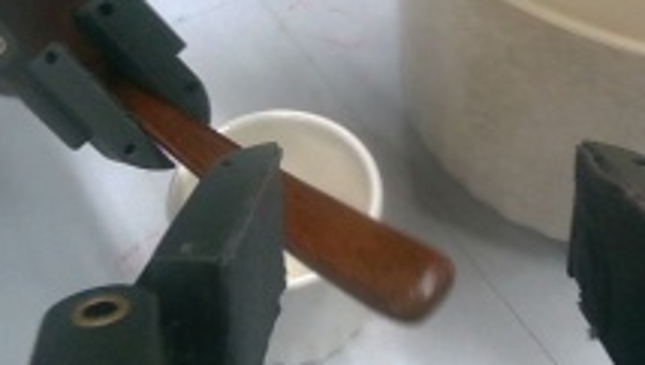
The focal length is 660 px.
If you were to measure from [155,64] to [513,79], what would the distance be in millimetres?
98

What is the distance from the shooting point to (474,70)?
0.20 meters

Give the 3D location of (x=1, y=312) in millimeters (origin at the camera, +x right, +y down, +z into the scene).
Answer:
(-119, 48, 254)

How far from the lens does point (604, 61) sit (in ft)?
0.52

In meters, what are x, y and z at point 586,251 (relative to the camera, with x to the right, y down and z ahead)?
(0.039, 0.010, 0.094)

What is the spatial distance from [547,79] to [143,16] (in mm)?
108

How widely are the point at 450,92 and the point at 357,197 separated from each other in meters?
0.05

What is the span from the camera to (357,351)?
236 millimetres

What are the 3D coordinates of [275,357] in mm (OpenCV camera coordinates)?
(-15, 59, 226)

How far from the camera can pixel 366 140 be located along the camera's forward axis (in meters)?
0.29

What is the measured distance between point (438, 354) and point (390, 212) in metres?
0.06

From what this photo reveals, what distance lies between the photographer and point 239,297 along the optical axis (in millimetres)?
76

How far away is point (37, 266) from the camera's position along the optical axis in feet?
0.86

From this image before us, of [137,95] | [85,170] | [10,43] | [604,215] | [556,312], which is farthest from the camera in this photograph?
[85,170]

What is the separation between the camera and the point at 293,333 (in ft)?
0.68

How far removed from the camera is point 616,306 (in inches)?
3.38

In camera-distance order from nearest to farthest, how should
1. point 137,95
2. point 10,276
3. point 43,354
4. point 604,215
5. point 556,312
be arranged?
point 43,354
point 604,215
point 137,95
point 556,312
point 10,276

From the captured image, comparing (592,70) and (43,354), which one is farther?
(592,70)

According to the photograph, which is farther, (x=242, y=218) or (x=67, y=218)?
(x=67, y=218)

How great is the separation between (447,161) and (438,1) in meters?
0.07

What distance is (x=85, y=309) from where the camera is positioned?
0.229 ft

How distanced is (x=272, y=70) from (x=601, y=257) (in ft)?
0.81

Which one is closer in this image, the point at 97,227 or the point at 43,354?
the point at 43,354
